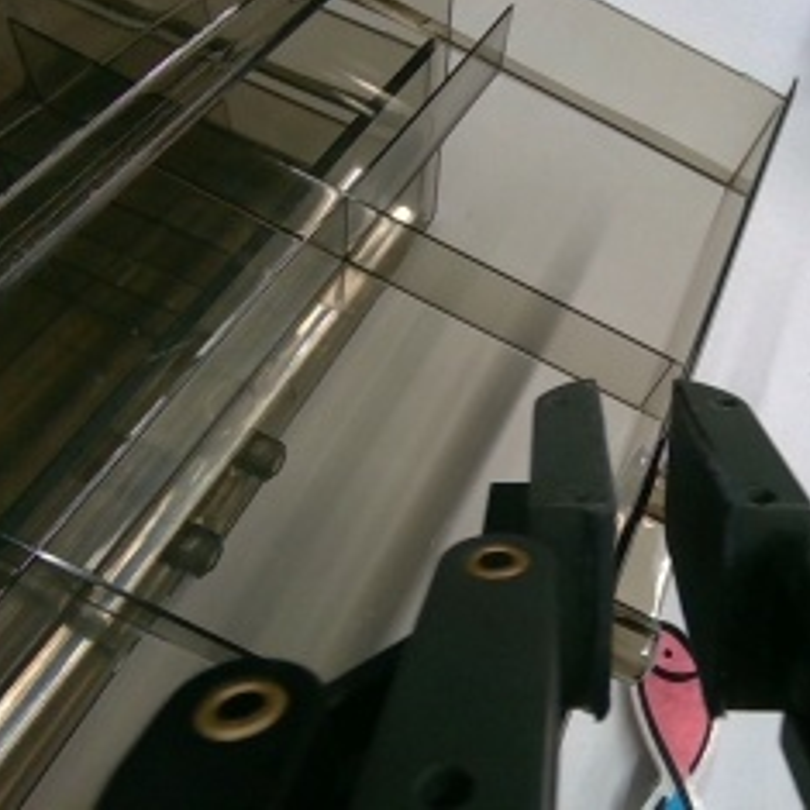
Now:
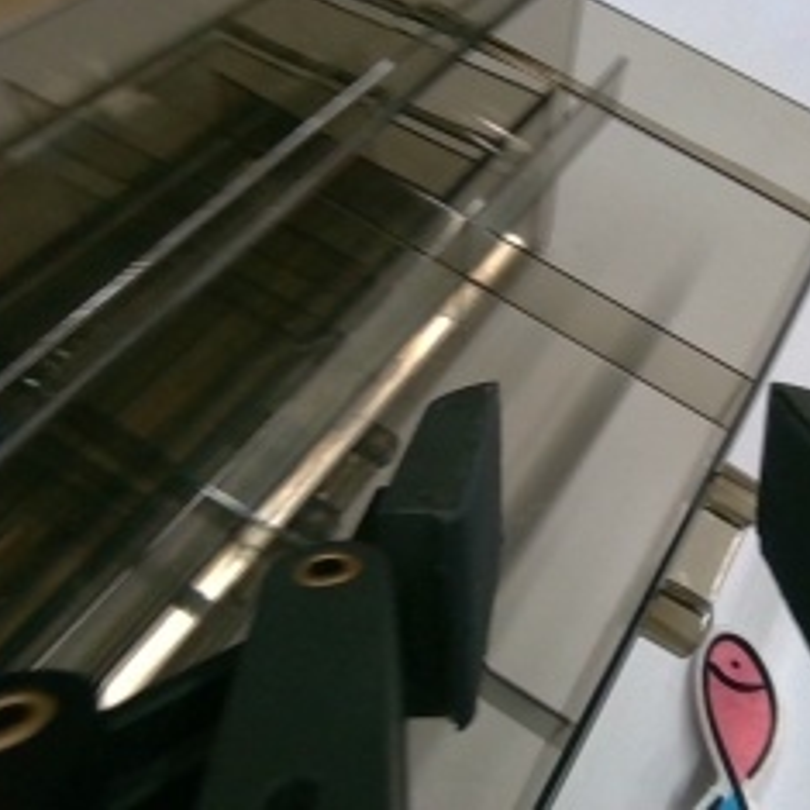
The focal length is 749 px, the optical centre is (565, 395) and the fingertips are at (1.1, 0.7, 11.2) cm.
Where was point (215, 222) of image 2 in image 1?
[29, 202]
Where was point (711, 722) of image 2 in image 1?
[648, 718]
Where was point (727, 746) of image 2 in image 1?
[666, 742]
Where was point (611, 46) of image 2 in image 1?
out of view
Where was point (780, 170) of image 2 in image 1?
[685, 128]
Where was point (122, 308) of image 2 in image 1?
out of view
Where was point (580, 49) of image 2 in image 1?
out of view
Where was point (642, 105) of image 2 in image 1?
[530, 57]
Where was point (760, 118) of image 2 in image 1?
[659, 71]
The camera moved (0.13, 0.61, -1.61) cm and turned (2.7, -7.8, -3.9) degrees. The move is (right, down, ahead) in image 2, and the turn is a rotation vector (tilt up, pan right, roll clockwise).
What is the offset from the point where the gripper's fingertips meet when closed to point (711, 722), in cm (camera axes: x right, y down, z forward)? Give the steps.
Match in image 1: (648, 718)
Lens distortion: small
Corrected for the turn = (648, 718) rotated by (-2.7, 7.8, 3.9) degrees = (732, 778)
Parallax in y = 778 - 722 = 56 px
Pixels from centre = 778 - 395 = 383 px
Depth = (focal length * move down - pixels from centre * move ahead) / parallax = (749 * 0.61 - 383 * (-1.61)) / 56 = (456.89 - (-616.63)) / 56 = 1073.52 / 56 = 19.2 cm
Right of the camera = (x - centre x) * depth / focal length = (711 - 565) * 19.2 / 749 = 3.7 cm
Down from the camera = (y - centre y) * depth / focal length = (722 - 395) * 19.2 / 749 = 8.4 cm
Offset = (right, down, depth) - fingertips = (3.7, 8.4, 19.2) - (1.1, 0.7, 11.2) = (2.6, 7.7, 8.0) cm
If I closed now, would that point be between the fingertips? no
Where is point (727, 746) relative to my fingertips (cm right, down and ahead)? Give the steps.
Match in image 1: (666, 742)
Lens distortion: small
Corrected for the turn = (666, 742) rotated by (-2.7, 7.8, 3.9) degrees = (749, 806)
Parallax in y = 806 - 746 = 60 px
Pixels from centre = 806 - 395 = 411 px
Depth = (focal length * move down - pixels from centre * move ahead) / parallax = (749 * 0.61 - 411 * (-1.61)) / 60 = (456.89 - (-661.71)) / 60 = 1118.6 / 60 = 18.6 cm
Right of the camera = (x - centre x) * depth / focal length = (727 - 565) * 18.6 / 749 = 4.0 cm
Down from the camera = (y - centre y) * depth / focal length = (746 - 395) * 18.6 / 749 = 8.7 cm
Offset = (right, down, depth) - fingertips = (4.0, 8.7, 18.6) - (1.1, 0.7, 11.2) = (2.9, 8.0, 7.4) cm
If I closed now, would that point be between the fingertips? no
